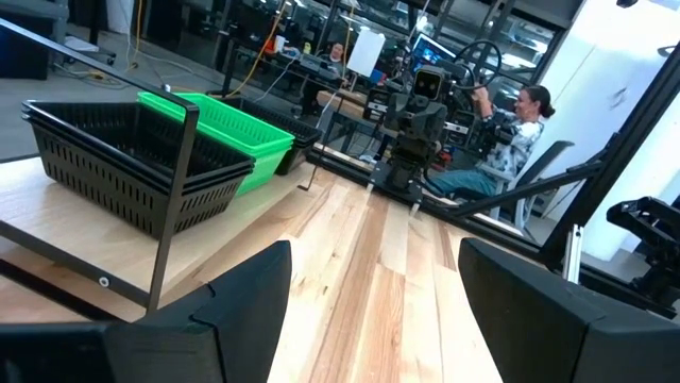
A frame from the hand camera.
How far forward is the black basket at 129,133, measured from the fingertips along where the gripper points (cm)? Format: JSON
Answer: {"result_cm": 27.2}
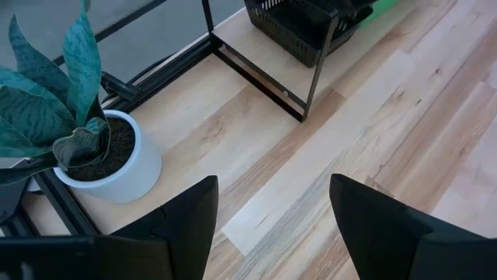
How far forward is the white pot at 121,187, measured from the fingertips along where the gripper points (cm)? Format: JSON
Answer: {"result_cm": 15.4}
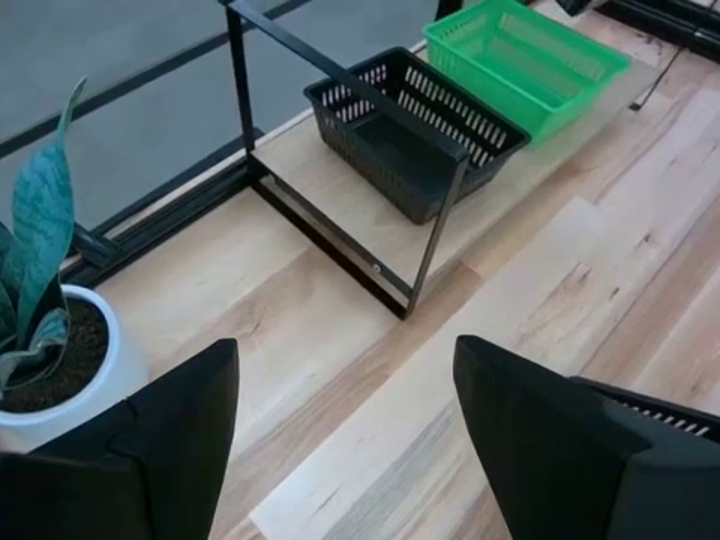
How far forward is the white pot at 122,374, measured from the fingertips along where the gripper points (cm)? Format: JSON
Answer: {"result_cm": 18.0}
